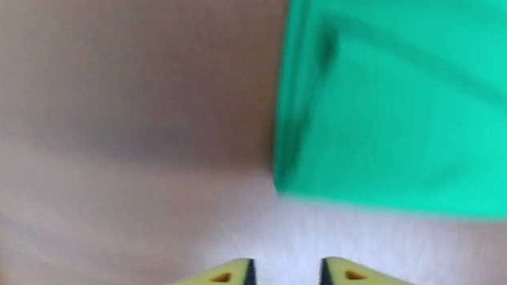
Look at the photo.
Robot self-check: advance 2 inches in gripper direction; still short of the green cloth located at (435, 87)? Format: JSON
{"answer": true}
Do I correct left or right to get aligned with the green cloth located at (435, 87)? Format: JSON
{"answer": "right"}
